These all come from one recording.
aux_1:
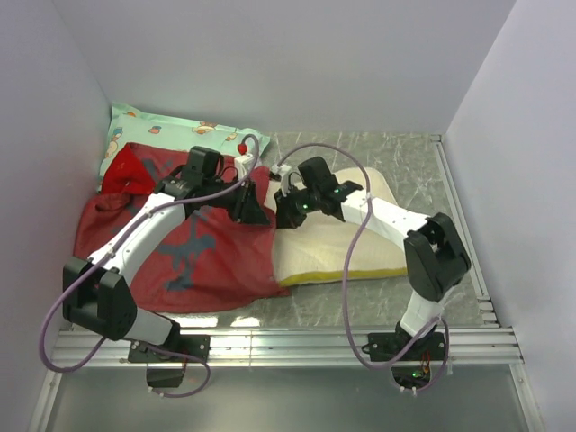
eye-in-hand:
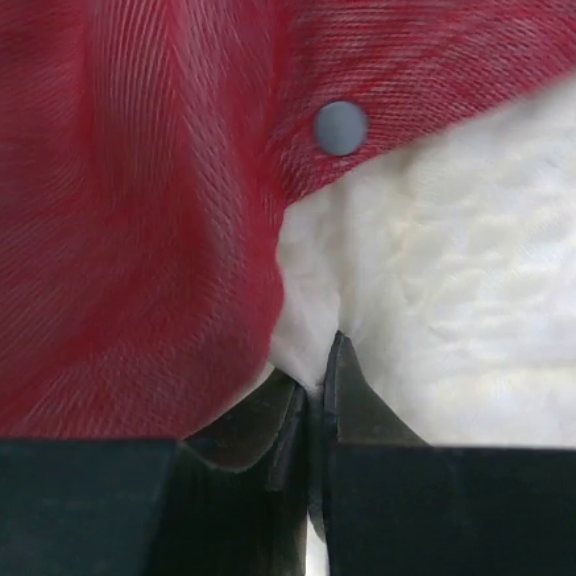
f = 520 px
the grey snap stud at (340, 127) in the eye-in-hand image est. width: 1 centimetre.
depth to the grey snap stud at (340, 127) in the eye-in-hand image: 11 centimetres.
